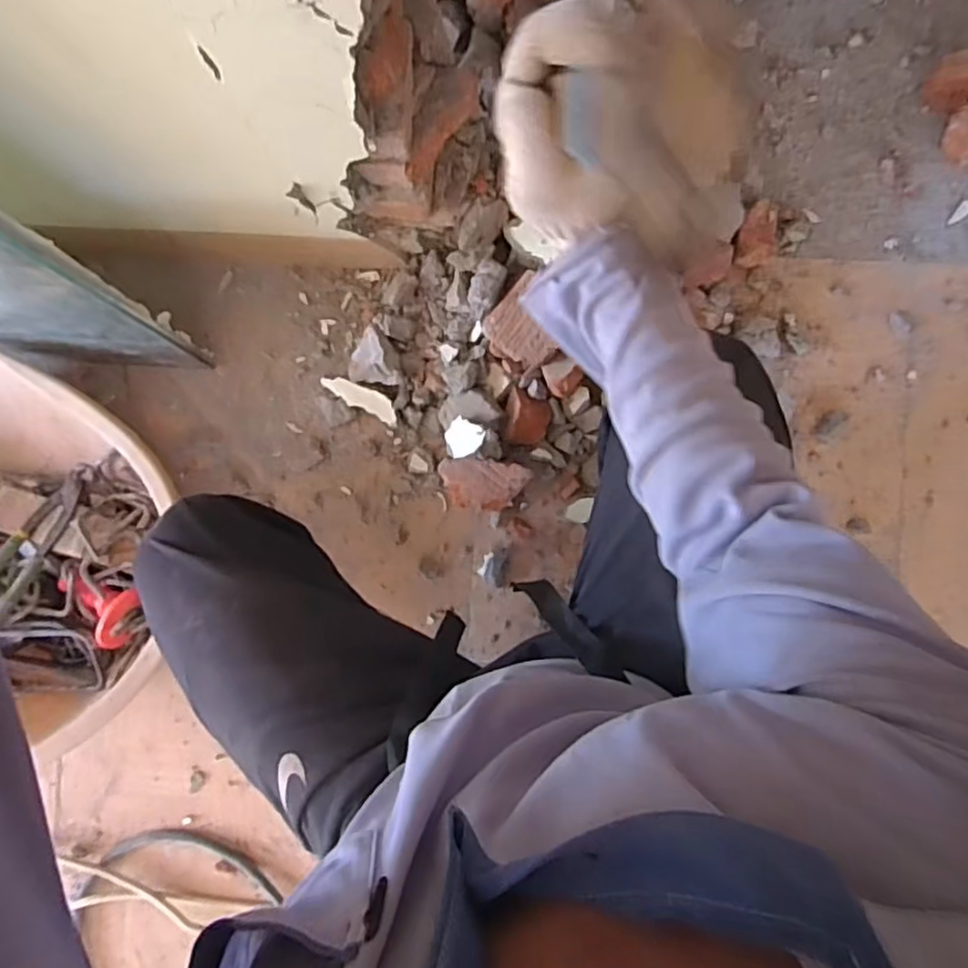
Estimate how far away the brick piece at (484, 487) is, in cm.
76.7
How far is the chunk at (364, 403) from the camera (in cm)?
78.4
